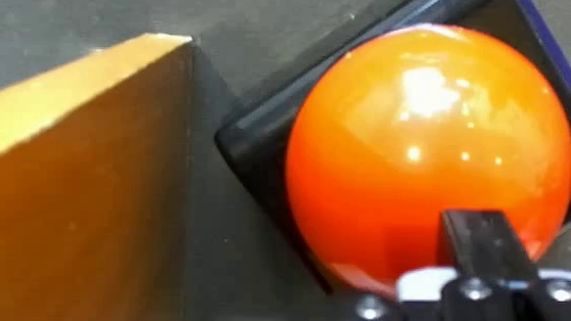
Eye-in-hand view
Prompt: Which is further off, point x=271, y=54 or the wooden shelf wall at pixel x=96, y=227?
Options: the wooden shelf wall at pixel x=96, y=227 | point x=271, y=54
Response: point x=271, y=54

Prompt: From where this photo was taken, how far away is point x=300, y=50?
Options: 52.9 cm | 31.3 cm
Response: 31.3 cm

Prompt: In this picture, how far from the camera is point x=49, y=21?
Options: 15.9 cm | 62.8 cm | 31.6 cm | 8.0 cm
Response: 31.6 cm

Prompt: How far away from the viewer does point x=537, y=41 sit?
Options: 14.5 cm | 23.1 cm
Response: 23.1 cm

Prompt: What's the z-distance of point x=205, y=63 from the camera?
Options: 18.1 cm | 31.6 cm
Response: 31.6 cm

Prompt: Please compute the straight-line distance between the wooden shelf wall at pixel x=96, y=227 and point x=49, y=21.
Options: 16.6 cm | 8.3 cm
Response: 16.6 cm

